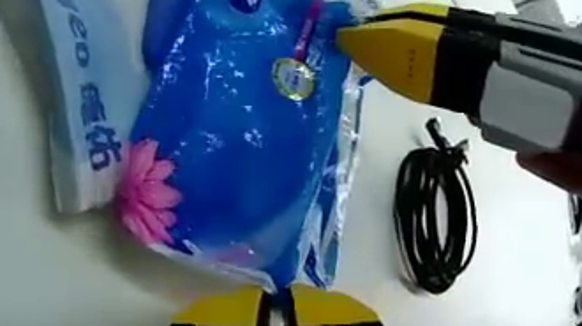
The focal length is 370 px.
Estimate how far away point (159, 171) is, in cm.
11.2
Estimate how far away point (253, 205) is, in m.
0.12
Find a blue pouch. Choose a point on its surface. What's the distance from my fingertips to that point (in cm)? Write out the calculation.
Where the fingertips would meet: at (269, 267), depth ≈ 12.4 cm
Blue pouch: at (233, 143), depth ≈ 12.4 cm
Forward = object depth − fingertip depth = 12.4 − 12.4 = 0.0 cm
Right of the fingertips ≈ -1.2 cm
Down from the fingertips ≈ -4.4 cm
Total distance = √(forward² + right² + down²) = √(0.0² + (-1.2)² + (-4.4)²) = 4.6 cm
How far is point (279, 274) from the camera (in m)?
0.12
